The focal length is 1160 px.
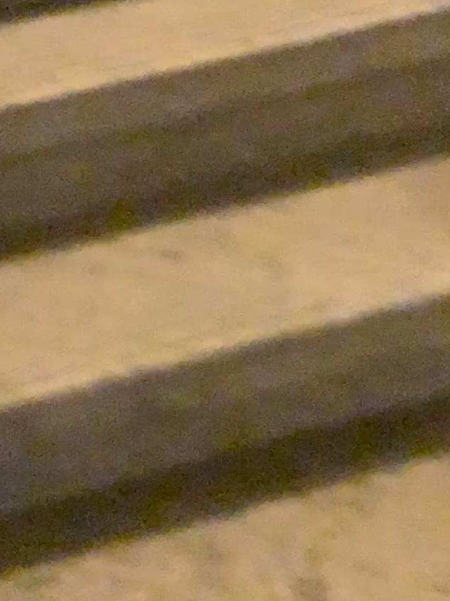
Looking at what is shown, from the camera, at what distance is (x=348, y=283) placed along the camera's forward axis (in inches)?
45.2

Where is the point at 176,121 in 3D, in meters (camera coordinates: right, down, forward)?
(-0.06, -0.21, 1.37)

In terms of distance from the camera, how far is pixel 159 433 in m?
1.14

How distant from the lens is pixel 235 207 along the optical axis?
1332mm

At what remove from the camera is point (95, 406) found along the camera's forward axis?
1.08 metres

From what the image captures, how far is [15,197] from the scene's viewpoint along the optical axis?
1.36 metres

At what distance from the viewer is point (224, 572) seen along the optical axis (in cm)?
104

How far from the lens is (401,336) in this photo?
1.14 meters

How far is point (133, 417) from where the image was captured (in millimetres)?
1095

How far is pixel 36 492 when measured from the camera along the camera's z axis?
1.16 meters
